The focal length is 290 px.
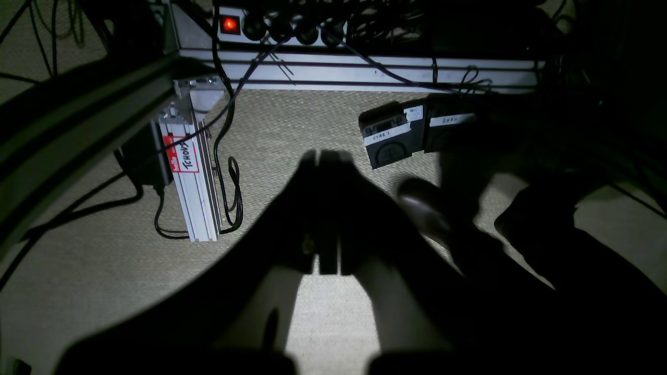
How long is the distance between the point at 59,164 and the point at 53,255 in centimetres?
78.2

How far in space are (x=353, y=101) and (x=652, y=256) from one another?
4.217 feet

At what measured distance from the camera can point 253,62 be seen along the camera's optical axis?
44.9 cm

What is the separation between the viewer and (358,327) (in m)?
1.062

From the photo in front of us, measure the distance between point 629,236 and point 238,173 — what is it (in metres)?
1.257

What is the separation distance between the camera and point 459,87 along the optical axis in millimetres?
508

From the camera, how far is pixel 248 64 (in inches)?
17.74

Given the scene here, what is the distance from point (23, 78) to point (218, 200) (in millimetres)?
491

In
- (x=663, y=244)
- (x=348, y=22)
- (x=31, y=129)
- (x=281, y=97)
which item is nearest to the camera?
(x=31, y=129)

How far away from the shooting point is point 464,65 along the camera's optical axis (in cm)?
48.7

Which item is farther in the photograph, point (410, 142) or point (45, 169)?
point (410, 142)

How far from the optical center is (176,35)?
411 mm

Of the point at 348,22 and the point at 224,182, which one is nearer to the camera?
the point at 348,22

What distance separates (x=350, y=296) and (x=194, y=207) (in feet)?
2.014

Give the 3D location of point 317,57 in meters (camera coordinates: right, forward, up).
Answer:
(-0.029, 0.461, 0.212)

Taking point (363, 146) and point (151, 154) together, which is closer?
point (151, 154)

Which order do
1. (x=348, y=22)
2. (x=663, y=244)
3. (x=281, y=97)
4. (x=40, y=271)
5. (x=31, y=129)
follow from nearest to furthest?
(x=31, y=129) < (x=348, y=22) < (x=281, y=97) < (x=40, y=271) < (x=663, y=244)

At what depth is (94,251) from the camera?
762 mm

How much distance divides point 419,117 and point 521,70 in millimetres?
189

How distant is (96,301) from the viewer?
85.2 cm

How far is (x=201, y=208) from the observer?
0.586 m

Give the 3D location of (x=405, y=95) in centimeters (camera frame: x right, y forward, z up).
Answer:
(14.7, 59.5, 19.4)

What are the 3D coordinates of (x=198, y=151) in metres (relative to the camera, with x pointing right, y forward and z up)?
(-0.251, 0.524, 0.067)
